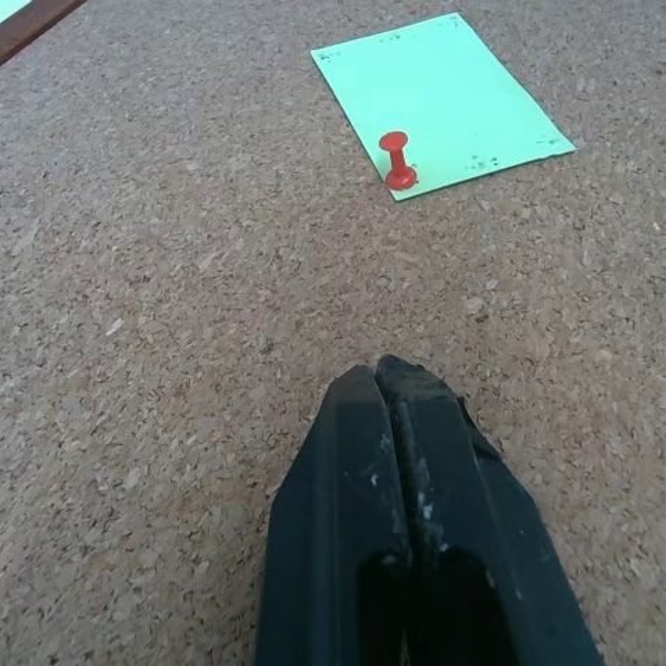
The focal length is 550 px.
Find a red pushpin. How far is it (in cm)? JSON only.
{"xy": [400, 179], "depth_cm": 13.4}
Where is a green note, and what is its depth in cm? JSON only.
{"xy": [425, 79], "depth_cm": 16.2}
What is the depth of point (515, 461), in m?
0.095
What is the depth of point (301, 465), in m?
0.076
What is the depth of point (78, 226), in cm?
13.7
